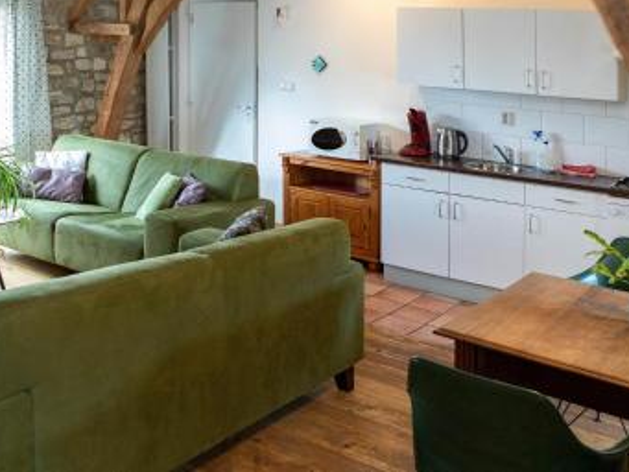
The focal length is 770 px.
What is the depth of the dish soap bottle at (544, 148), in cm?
549.2
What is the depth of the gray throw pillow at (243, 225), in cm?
384.2
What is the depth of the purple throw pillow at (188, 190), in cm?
540.6
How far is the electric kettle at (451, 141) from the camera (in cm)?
586.7
